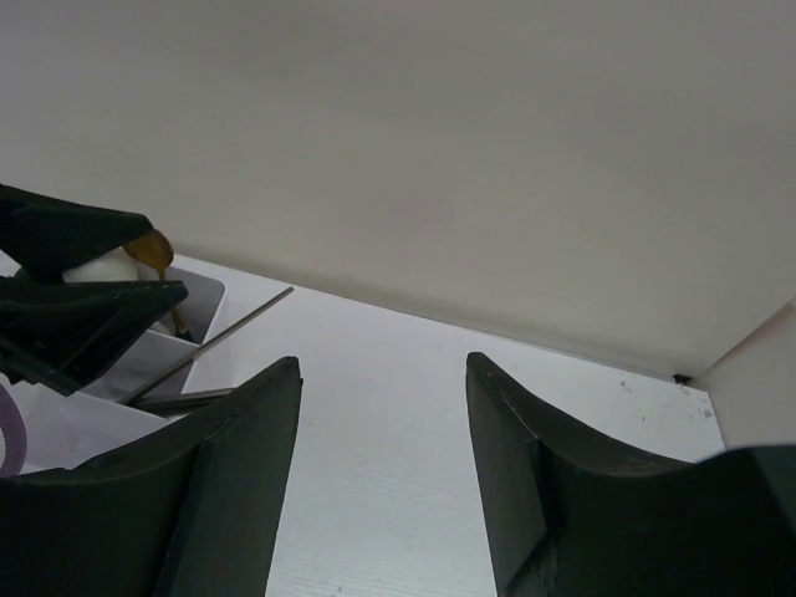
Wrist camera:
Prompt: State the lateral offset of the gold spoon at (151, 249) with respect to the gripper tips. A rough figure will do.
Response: Taken left-right from the claw, the gold spoon at (151, 249) is located 17 centimetres to the left.

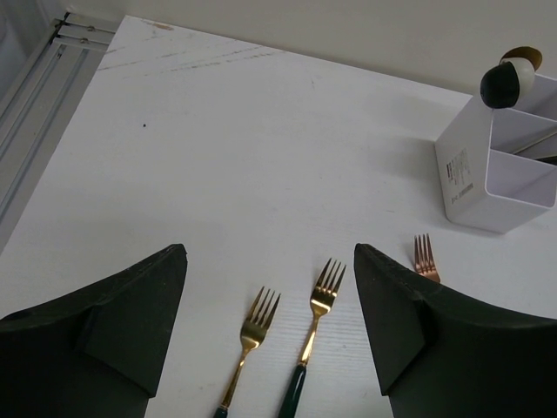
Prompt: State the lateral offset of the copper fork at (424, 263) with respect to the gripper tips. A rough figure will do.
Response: Taken left-right from the claw, the copper fork at (424, 263) is located 17 centimetres to the right.

